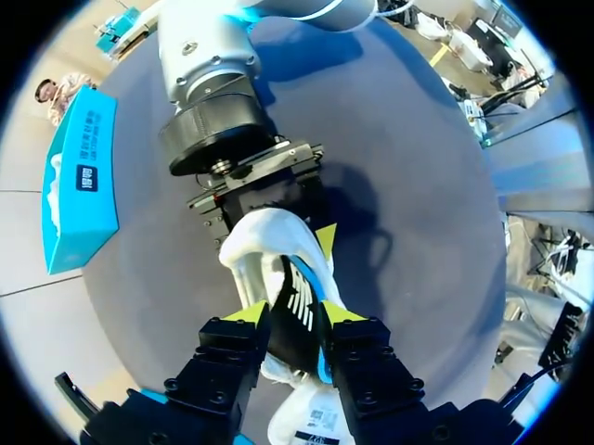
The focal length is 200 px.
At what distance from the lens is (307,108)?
21.9 centimetres

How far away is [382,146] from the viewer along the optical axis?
211 millimetres

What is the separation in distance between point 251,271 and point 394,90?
295mm

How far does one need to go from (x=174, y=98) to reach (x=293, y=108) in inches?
5.88

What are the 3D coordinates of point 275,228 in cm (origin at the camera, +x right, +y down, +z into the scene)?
(-1.3, 0.1, 12.5)

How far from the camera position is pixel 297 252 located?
5.20 inches

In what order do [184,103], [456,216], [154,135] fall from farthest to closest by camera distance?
1. [154,135]
2. [456,216]
3. [184,103]

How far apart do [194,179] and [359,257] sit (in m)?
0.237

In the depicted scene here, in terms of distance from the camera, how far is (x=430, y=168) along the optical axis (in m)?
0.204

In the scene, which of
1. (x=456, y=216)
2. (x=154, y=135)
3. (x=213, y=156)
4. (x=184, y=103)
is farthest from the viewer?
(x=154, y=135)

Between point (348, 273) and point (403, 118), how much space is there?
0.218m

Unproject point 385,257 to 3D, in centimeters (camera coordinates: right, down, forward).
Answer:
(10.8, 3.6, 21.5)

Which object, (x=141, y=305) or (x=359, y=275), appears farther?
(x=141, y=305)

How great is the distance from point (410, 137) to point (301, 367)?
11.10 inches

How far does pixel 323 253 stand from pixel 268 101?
20.9 centimetres

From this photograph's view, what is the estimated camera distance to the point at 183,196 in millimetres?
242

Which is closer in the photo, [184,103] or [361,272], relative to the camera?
[184,103]

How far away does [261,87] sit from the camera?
224 millimetres

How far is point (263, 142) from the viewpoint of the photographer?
0.127m

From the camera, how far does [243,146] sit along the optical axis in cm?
11.3

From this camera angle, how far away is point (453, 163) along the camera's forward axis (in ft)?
0.651

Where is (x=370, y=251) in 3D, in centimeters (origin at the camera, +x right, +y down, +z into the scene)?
(8.8, 2.9, 21.7)

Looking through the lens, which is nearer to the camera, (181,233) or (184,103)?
(184,103)
